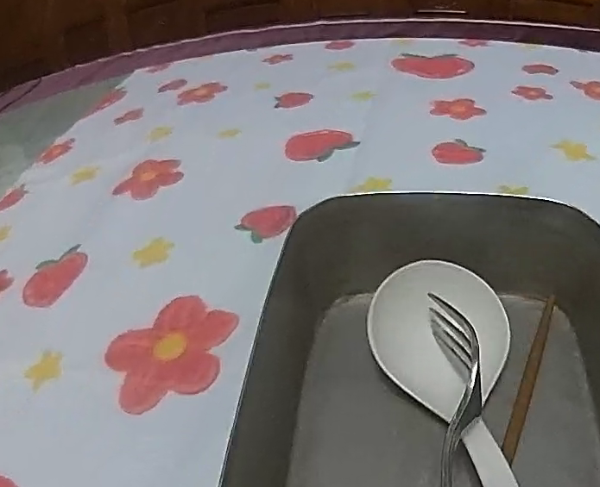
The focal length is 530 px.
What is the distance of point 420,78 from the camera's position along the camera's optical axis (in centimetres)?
47.4

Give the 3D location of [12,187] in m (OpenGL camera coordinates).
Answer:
(-0.282, 0.072, -0.464)

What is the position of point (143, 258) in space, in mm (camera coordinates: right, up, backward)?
(-94, -4, -310)

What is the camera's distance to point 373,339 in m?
0.203

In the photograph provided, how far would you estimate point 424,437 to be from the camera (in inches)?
7.06

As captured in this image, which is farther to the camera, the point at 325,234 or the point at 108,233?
the point at 108,233

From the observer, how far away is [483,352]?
192mm

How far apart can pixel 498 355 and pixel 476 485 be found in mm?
53

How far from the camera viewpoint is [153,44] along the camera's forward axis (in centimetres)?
131.1

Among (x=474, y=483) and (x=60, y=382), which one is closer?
(x=474, y=483)

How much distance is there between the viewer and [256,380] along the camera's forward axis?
0.156m

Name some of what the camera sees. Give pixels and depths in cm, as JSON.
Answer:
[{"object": "white ladle-spoon", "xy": [439, 329], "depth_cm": 20.0}, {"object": "slim steel fork", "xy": [470, 392], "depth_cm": 17.6}]

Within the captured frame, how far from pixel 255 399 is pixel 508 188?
22.1cm

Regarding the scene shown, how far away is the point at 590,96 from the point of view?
1.386ft

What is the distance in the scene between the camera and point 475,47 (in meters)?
0.544

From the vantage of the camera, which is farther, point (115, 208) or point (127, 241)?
point (115, 208)

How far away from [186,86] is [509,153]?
1.182 feet

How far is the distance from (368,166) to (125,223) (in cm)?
16.3
